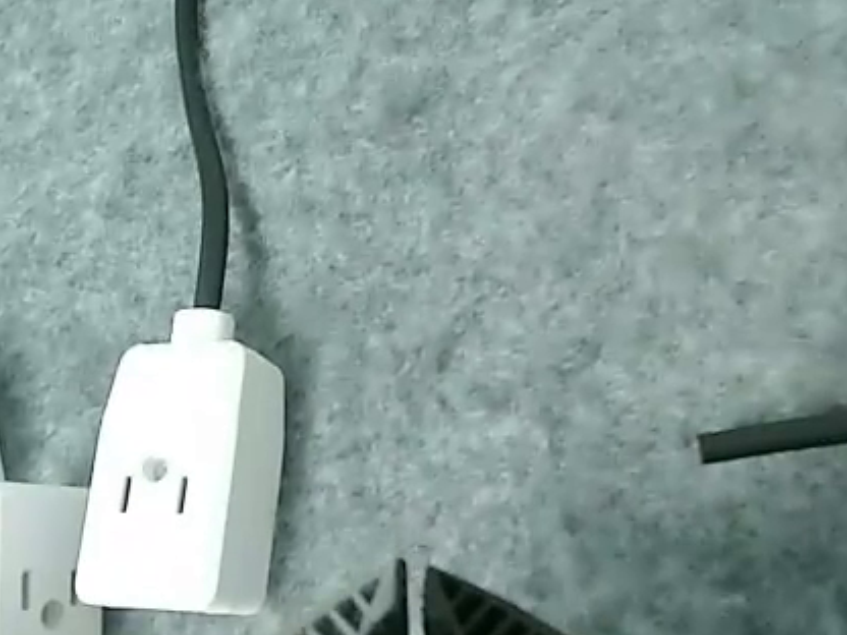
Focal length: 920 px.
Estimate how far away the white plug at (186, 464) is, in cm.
17.1
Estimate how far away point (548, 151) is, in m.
0.178
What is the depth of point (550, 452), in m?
0.163
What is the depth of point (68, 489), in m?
0.179
